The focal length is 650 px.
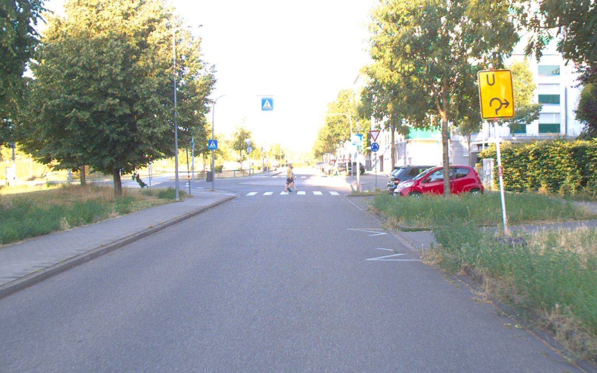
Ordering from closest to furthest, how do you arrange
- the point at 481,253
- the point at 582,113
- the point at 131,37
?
1. the point at 481,253
2. the point at 582,113
3. the point at 131,37

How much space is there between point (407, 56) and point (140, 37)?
11.3m

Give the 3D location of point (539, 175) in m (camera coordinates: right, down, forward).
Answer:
(10.10, -0.43, 26.81)

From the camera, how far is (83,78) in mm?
26764

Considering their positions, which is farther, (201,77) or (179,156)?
(201,77)

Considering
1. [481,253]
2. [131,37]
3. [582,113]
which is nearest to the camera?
[481,253]

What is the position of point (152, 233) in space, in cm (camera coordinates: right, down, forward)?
(-352, 108, 1587)

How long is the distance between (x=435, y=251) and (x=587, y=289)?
5.01 metres

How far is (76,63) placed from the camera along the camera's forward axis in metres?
27.3

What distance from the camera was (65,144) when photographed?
92.8 ft

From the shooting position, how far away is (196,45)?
1158 inches

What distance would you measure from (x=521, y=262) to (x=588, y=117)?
23.6m

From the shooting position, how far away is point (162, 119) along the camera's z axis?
90.1 feet

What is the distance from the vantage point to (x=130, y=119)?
1086 inches

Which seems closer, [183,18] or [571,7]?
[571,7]

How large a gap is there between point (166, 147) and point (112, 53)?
5284 mm

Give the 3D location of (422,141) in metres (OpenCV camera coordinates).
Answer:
(12.72, -4.41, 65.74)

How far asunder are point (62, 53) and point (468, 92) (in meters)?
17.0

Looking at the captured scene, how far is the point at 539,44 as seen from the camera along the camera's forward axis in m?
11.3

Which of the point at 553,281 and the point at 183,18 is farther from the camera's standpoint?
the point at 183,18

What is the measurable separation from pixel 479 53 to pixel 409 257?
38.7 ft

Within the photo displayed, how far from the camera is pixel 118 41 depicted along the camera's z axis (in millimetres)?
27149

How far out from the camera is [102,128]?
88.6 ft
